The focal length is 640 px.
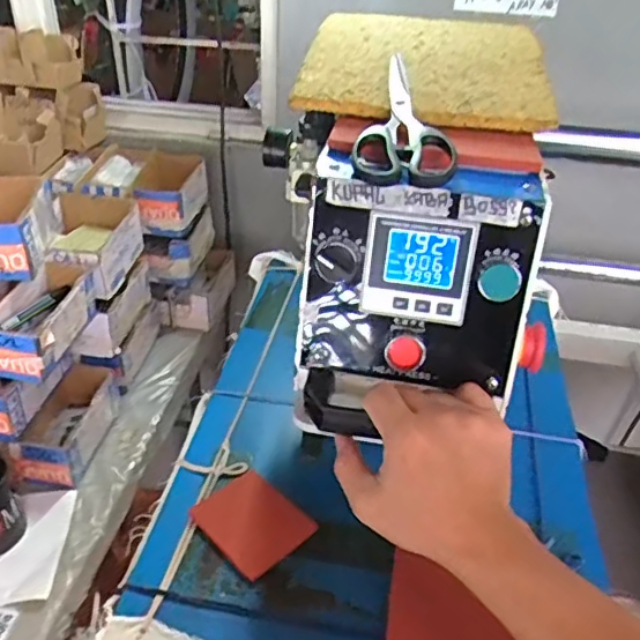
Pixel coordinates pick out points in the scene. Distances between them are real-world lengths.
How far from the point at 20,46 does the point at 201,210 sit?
1.287ft

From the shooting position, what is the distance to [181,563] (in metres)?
0.549

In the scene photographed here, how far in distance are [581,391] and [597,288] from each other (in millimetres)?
235

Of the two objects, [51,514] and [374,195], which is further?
[51,514]

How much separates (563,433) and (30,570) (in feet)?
2.009

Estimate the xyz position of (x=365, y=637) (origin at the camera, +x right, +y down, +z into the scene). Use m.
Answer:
(0.036, 0.250, 0.507)

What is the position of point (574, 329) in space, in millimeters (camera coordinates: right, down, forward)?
(449, 17, 1135)

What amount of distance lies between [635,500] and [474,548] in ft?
1.841

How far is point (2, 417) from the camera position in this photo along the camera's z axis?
766mm

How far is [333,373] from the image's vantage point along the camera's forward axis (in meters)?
0.476

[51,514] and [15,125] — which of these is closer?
[51,514]

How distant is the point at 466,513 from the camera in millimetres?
395

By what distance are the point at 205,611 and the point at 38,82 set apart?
0.898 meters

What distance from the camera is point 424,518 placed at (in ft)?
1.301

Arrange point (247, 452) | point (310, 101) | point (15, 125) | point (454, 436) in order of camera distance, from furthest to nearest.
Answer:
1. point (15, 125)
2. point (247, 452)
3. point (310, 101)
4. point (454, 436)

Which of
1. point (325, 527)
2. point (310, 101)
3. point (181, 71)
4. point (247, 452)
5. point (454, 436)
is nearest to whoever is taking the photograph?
point (454, 436)

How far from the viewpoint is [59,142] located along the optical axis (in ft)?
3.457

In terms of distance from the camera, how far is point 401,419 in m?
0.411

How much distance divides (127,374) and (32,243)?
0.859 ft

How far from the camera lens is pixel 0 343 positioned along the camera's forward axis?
72.5 centimetres

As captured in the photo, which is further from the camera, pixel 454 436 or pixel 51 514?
pixel 51 514

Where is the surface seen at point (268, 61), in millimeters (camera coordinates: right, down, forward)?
(-86, -432, 1077)

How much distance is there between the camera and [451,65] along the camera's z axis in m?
0.536
